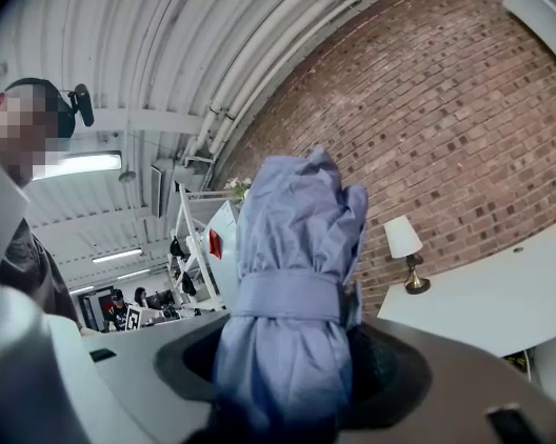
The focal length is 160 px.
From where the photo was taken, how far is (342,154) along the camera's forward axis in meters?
0.93

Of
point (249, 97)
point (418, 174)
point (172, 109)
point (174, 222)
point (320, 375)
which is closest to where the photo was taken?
point (320, 375)

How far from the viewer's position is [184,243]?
65.51 inches

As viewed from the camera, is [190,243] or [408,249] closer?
[408,249]

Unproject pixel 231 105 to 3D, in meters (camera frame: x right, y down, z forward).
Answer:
(-0.431, -1.056, 1.263)

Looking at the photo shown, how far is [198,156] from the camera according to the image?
1.69m

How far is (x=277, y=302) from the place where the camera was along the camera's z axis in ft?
0.28

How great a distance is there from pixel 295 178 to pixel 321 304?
0.09 metres

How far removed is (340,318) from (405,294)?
0.86 m

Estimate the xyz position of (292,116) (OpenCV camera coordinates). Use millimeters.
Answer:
(104, -851, 1158)

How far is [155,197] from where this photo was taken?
2.00 meters

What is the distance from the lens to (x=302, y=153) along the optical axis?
1.14m

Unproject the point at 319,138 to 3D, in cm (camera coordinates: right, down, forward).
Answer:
(28.2, -58.7, 102.7)

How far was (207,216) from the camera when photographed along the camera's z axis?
1.43 metres

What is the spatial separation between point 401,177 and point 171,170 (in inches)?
88.99

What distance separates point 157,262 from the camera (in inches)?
150.71

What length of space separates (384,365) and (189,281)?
1780mm

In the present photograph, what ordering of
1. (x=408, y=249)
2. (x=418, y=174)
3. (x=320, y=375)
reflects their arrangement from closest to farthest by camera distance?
(x=320, y=375), (x=408, y=249), (x=418, y=174)

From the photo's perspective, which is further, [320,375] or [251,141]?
[251,141]

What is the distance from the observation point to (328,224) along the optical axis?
0.321ft

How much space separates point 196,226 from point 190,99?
4.287 ft

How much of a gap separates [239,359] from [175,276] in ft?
9.57

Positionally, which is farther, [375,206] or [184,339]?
[375,206]
